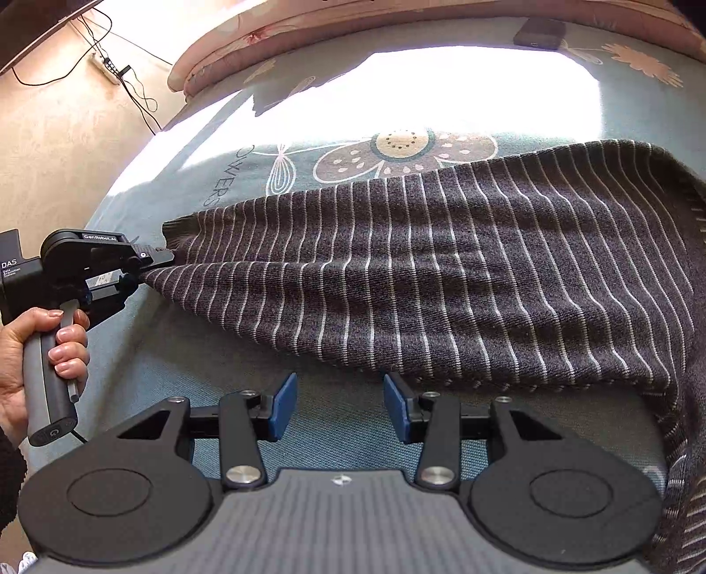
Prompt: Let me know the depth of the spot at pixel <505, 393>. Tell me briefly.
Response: About 15.7 centimetres.

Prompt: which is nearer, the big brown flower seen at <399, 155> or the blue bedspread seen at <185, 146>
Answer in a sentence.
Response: The big brown flower is closer to the camera.

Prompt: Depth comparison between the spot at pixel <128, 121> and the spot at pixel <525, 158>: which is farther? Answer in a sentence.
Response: The spot at pixel <128, 121> lies farther out.

